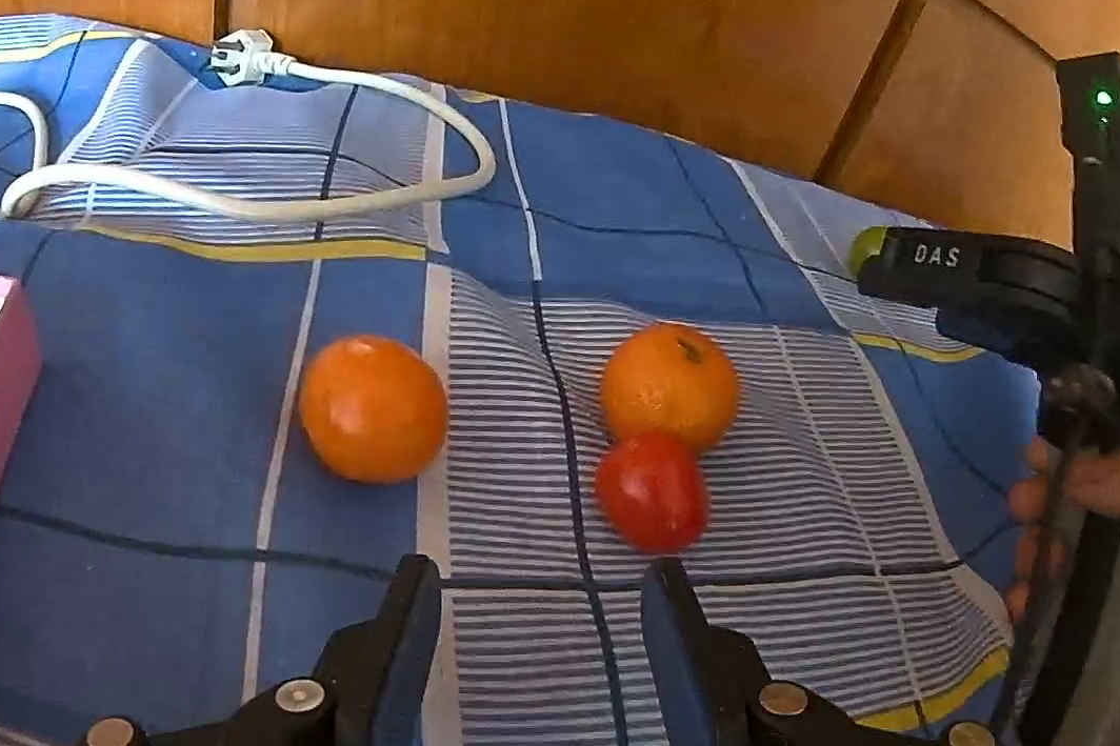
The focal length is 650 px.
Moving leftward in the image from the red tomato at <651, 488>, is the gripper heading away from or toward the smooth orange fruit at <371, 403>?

Toward.

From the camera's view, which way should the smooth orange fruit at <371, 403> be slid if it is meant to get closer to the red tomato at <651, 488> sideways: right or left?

Right.

